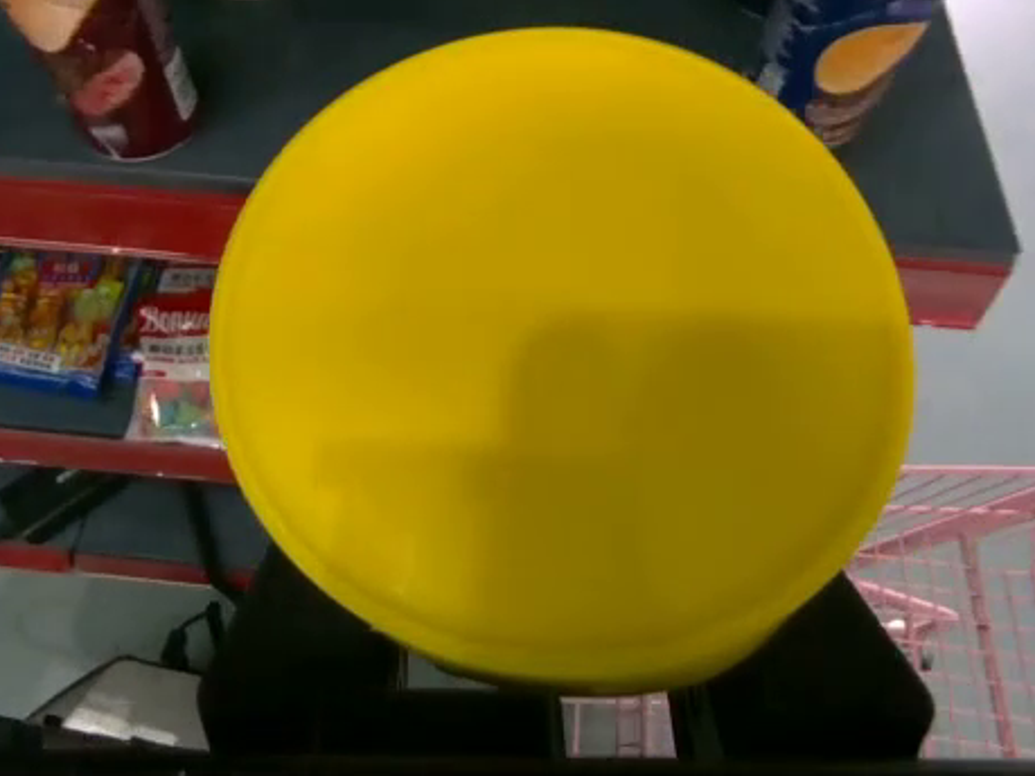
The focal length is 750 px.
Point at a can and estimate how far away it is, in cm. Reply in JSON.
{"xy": [84, 10], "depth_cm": 32.6}
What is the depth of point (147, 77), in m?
0.367
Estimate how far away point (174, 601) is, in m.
1.186
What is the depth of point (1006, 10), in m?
1.859
